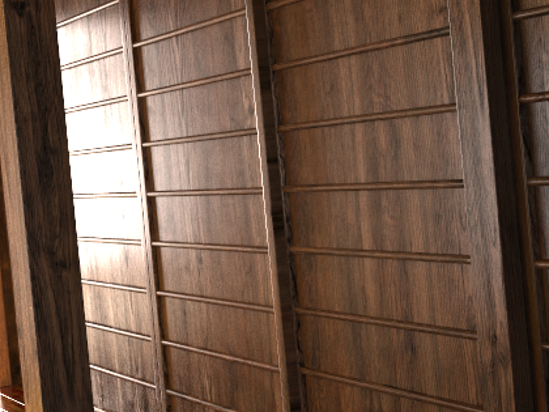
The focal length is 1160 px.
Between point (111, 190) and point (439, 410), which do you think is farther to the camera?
point (111, 190)

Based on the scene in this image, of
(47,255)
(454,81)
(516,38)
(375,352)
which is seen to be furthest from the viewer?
(375,352)

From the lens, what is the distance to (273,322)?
12.3 ft

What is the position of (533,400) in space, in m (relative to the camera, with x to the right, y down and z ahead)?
(0.61, 0.46, 2.82)

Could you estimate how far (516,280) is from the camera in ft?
9.20

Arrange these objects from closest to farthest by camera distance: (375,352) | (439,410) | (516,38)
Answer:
(516,38) → (439,410) → (375,352)

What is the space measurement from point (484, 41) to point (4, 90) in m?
1.16

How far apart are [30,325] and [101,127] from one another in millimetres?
2678

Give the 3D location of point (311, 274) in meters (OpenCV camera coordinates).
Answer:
(0.11, 0.21, 3.62)

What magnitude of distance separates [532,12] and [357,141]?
0.78 meters

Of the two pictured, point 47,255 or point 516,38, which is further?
point 516,38

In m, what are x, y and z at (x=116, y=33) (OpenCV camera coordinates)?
(-0.63, -0.69, 4.57)

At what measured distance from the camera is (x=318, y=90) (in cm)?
348

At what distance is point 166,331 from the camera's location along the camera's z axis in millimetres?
4466

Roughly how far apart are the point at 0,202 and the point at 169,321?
204 cm

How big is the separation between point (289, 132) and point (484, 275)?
100 centimetres

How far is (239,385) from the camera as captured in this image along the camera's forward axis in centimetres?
400

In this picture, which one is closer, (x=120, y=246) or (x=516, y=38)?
(x=516, y=38)

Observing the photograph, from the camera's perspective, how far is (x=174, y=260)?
171 inches

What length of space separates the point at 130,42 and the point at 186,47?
1.42 ft

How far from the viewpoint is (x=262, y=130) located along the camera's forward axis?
366 centimetres

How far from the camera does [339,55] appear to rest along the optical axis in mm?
3345

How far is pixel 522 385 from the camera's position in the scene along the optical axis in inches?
111
